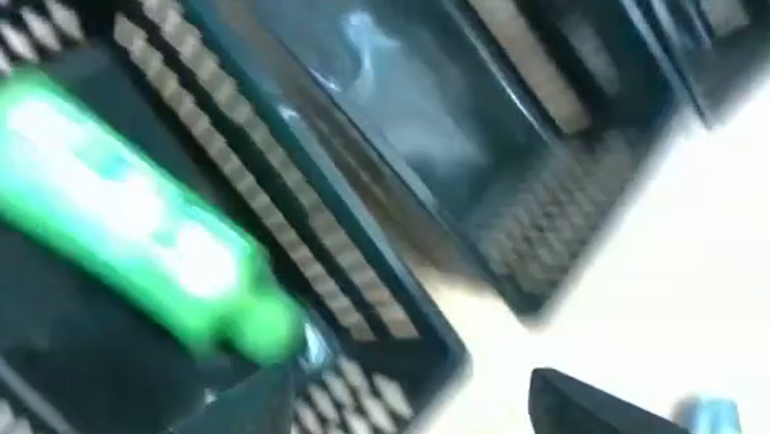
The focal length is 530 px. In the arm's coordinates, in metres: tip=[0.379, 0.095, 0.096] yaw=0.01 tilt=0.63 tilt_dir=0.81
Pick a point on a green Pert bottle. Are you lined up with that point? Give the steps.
Green Pert bottle: pixel (26, 153)
Spot straight below the gripper: (303, 372)
Error right in the picture ≈ -0.076 m
Error up in the picture ≈ 0.055 m
Picture right, in the arm's axes = (cos(yaw), sin(yaw)) = (cos(0.01), sin(0.01)) = (1.000, 0.010)
Picture up, in the arm's axes = (-sin(yaw), cos(yaw)) = (-0.010, 1.000)
Move = error right × picture right + error up × picture up = -0.076 × (1.000, 0.010) + 0.055 × (-0.010, 1.000) = (-0.077, 0.054) m
New position = tip + move = (0.379, 0.095) + (-0.077, 0.054) = (0.302, 0.149) m
Distance to move = √((-0.077)² + 0.054²) = 0.094 m
Lined up (within 0.02 m)? 0.094 ≥ 0.02, so no
